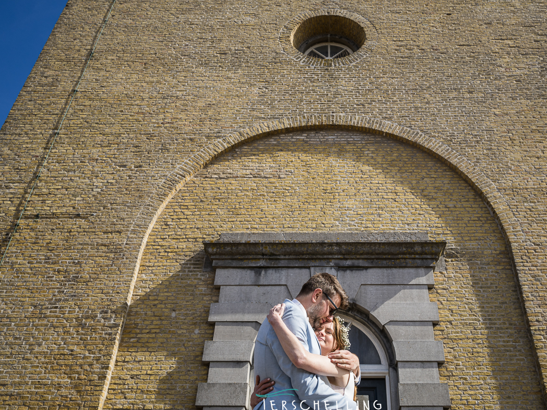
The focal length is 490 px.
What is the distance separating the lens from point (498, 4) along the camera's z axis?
9.44 metres

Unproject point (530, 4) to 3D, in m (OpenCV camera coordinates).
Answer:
(5.22, -4.09, 9.37)

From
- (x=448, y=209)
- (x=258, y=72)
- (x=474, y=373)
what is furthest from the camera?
(x=258, y=72)

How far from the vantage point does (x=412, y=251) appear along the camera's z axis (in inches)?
262

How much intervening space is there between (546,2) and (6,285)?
427 inches

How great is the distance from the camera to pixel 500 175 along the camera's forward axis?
24.1 feet

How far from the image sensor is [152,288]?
6996 millimetres

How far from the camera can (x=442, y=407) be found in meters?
5.67

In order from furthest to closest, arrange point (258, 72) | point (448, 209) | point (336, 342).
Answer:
point (258, 72) > point (448, 209) > point (336, 342)

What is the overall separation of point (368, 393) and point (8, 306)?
4.90 m

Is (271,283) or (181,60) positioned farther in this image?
(181,60)

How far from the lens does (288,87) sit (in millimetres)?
8654

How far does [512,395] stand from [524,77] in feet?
18.1

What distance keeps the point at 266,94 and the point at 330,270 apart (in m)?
3.56

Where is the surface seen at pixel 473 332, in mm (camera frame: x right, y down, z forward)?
(2643, 1685, 6249)

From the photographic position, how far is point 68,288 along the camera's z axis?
6.93 meters

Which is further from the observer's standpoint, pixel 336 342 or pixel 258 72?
pixel 258 72

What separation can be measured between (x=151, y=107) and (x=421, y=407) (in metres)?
6.34

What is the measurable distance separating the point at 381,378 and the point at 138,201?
4370 millimetres

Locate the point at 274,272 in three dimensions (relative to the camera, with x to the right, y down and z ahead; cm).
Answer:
(3, 94, 679)

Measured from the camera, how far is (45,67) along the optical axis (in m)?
9.44

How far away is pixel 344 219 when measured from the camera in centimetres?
726

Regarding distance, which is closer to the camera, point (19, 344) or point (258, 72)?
point (19, 344)
